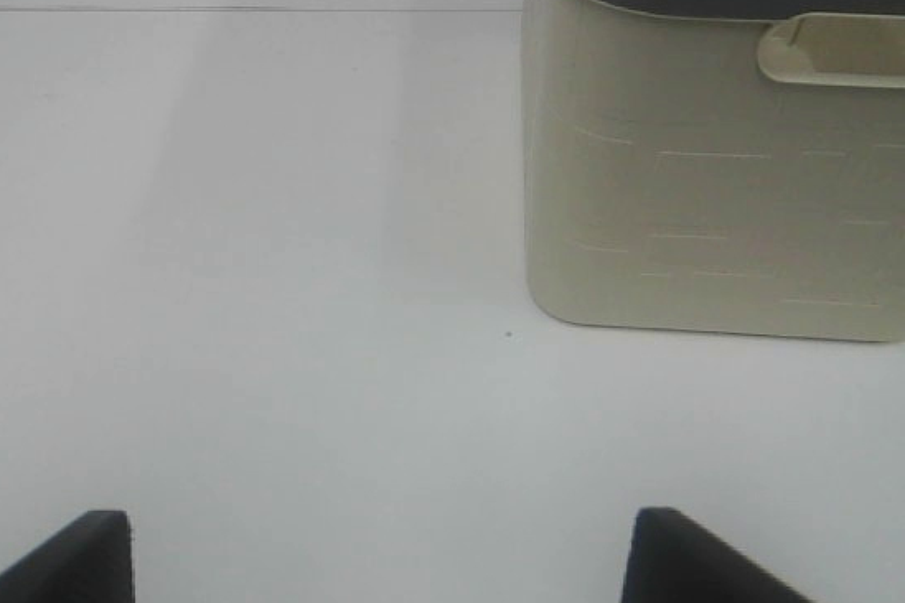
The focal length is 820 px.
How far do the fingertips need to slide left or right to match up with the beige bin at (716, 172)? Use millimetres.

Probably 152 mm to the right.

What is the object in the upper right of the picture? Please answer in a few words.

A beige plastic bin

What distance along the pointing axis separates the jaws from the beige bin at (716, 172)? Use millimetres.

Looks like 261 mm.

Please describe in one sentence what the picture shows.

The picture shows a beige plastic bin, partly out of frame, resting on a plain white surface, with the dark tips of a gripper visible at the lower edge.

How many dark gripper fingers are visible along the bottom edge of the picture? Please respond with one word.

Two

